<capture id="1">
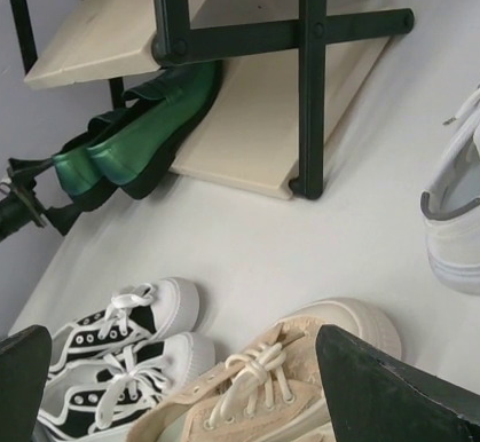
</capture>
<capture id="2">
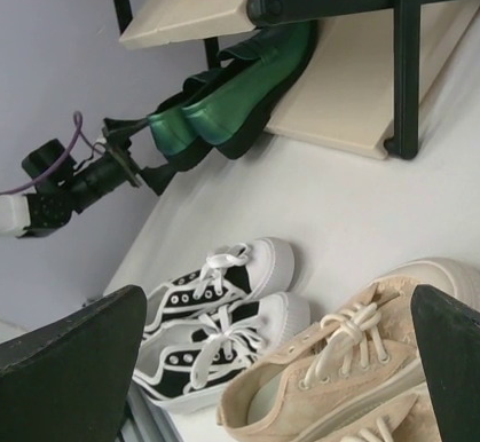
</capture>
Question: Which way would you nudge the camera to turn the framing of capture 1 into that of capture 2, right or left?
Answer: Left

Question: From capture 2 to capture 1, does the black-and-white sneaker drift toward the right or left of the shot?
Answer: Left

